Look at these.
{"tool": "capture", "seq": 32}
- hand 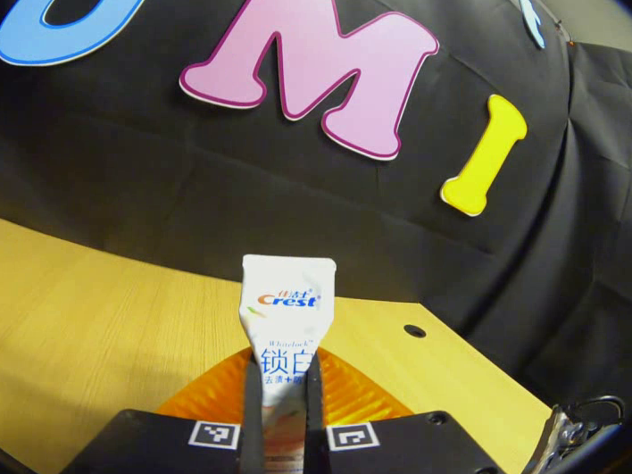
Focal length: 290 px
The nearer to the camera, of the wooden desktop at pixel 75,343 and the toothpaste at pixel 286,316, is the toothpaste.
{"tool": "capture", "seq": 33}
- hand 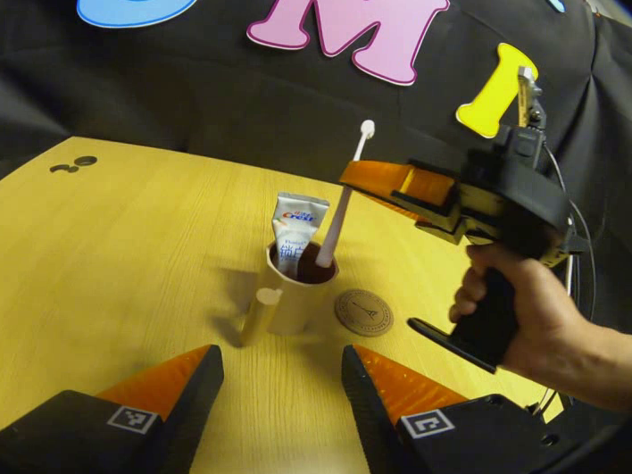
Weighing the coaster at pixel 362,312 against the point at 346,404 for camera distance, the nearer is the point at 346,404.
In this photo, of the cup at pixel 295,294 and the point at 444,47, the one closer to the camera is the cup at pixel 295,294.
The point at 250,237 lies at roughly 16.8 inches from the camera.
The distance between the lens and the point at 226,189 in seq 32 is 15.5 inches.
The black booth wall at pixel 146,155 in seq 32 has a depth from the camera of 13.0 inches.
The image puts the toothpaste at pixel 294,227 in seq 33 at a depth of 10.4 inches.
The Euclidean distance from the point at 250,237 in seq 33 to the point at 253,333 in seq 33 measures 8.1 inches.
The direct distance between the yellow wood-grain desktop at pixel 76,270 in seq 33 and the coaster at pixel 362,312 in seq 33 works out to 14.8 inches.
